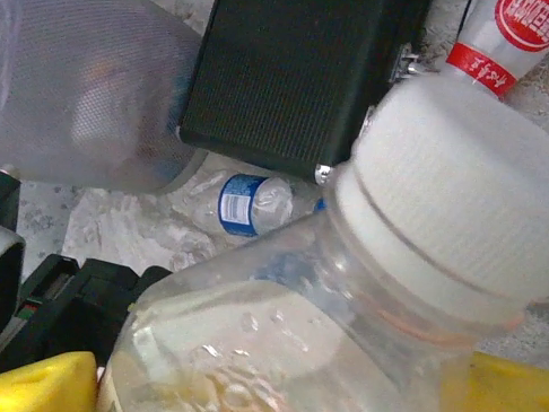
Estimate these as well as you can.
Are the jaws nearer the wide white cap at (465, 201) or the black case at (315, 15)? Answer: Looks like the wide white cap.
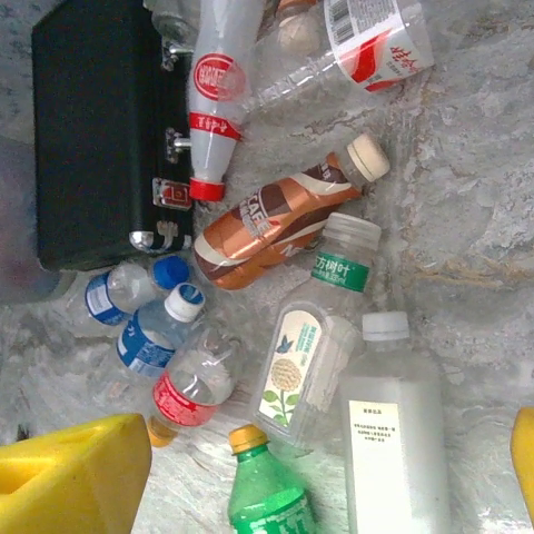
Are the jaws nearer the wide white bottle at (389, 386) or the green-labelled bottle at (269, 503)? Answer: Looks like the wide white bottle.
